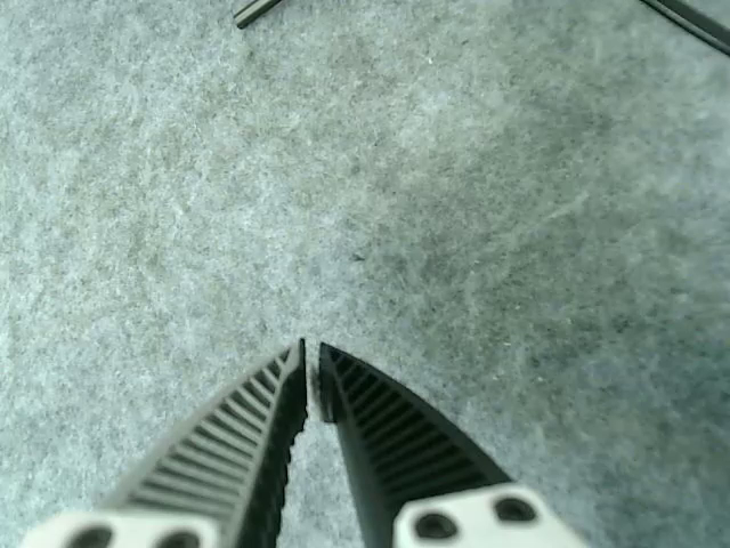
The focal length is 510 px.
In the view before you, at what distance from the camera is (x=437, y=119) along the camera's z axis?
161mm

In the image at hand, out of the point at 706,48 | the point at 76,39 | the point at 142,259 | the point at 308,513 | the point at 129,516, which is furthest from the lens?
the point at 76,39

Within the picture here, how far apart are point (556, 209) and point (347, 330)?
0.238 feet

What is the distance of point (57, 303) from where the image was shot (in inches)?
8.30

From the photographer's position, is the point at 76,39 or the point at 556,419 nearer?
the point at 556,419

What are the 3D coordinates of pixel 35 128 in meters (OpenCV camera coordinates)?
(-0.142, -0.063, 0.224)

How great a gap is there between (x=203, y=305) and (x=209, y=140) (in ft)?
0.199

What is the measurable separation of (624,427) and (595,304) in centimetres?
3.3

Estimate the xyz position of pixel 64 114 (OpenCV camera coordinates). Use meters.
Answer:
(-0.126, -0.067, 0.219)

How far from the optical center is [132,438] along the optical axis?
0.632 feet

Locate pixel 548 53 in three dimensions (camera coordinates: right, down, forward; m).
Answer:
(0.054, -0.064, 0.151)

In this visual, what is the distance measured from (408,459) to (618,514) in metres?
0.079

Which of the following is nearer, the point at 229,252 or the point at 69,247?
the point at 229,252

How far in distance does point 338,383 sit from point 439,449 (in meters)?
0.031

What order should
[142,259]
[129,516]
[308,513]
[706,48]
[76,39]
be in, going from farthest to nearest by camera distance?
[76,39]
[142,259]
[308,513]
[706,48]
[129,516]

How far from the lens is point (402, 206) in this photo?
162mm

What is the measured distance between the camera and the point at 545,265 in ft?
0.477

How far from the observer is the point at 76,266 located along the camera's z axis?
0.685 ft

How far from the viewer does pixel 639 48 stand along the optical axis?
0.142 meters

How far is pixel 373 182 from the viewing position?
0.167 meters

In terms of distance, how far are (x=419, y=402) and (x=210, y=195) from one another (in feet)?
0.398

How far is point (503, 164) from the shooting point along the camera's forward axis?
0.499ft

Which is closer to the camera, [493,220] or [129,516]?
[129,516]
